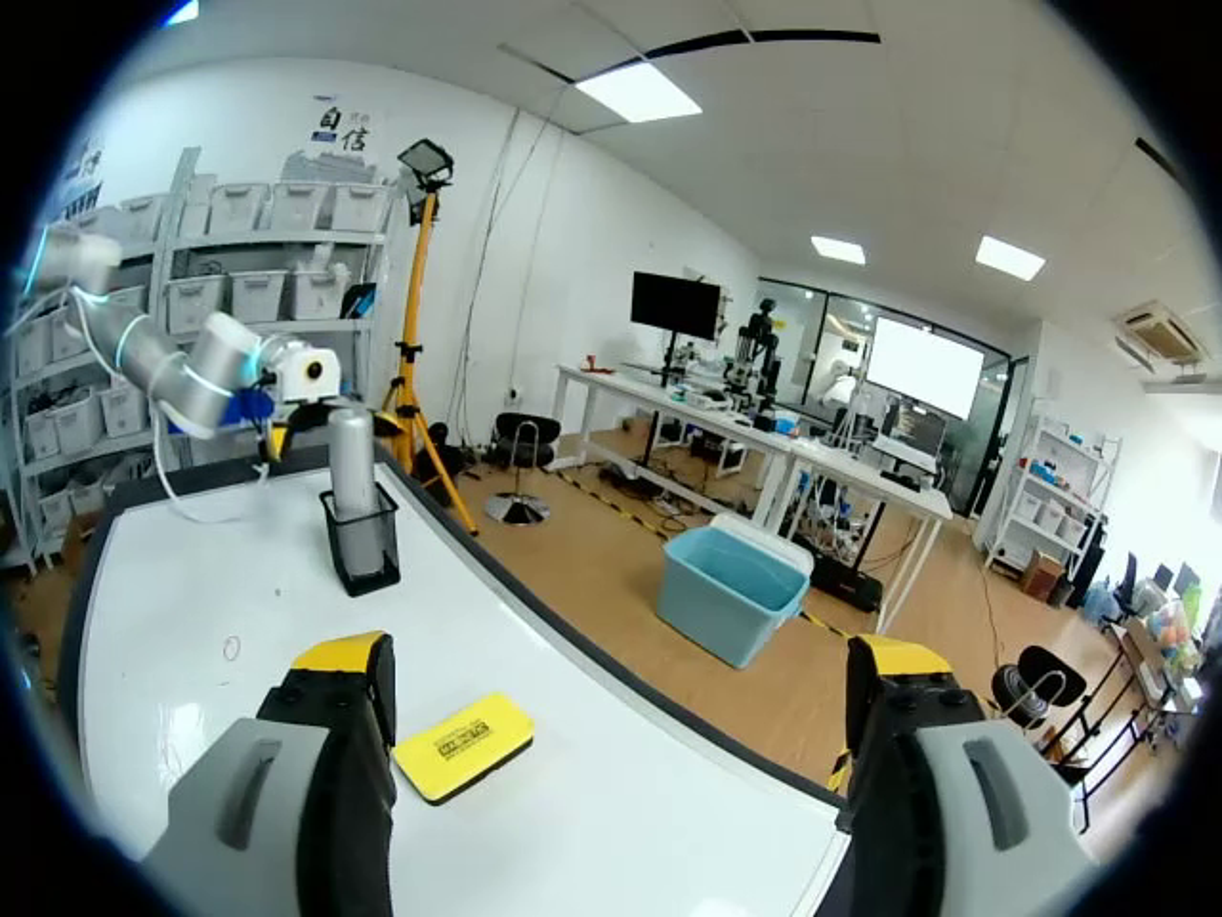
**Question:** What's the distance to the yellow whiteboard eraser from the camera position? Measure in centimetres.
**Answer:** About 20.5 cm.

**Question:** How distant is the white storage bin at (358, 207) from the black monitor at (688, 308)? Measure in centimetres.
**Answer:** About 194.6 cm.

